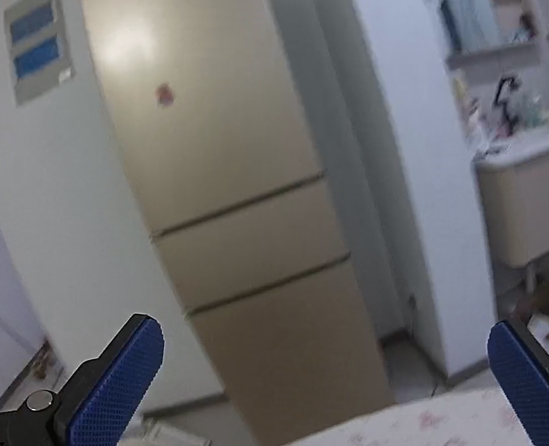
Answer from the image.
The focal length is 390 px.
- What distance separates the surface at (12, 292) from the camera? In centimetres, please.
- ~280.4 cm
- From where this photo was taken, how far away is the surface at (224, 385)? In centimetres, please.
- ~115.3 cm
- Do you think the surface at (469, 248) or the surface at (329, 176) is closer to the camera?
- The surface at (469, 248)
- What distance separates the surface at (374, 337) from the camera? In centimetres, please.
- ~115.4 cm
